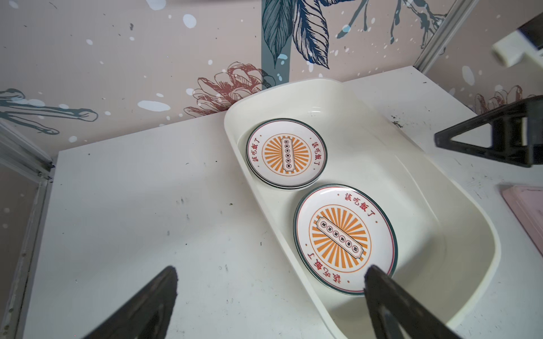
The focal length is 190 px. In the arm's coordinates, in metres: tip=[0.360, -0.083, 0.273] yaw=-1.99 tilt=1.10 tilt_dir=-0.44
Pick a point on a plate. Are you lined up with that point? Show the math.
Plate: pixel (344, 232)
Where the gripper would land, going straight down: (260, 304)
Offset right in the picture ≈ 0.154 m
Offset up in the picture ≈ 0.102 m
Picture right, in the arm's axes = (cos(yaw), sin(yaw)) = (cos(-1.99), sin(-1.99)) = (-0.407, -0.913)
Picture up, in the arm's axes = (-sin(yaw), cos(yaw)) = (0.913, -0.407)
Move = offset right × picture right + offset up × picture up = 0.154 × (-0.407, -0.913) + 0.102 × (0.913, -0.407) = (0.030, -0.182) m
New position = tip + move = (0.360, -0.083) + (0.030, -0.182) = (0.390, -0.265) m
Length of the move = √(0.030² + (-0.182)²) = 0.184 m
Lined up (within 0.02 m)? 0.184 ≥ 0.02, so no
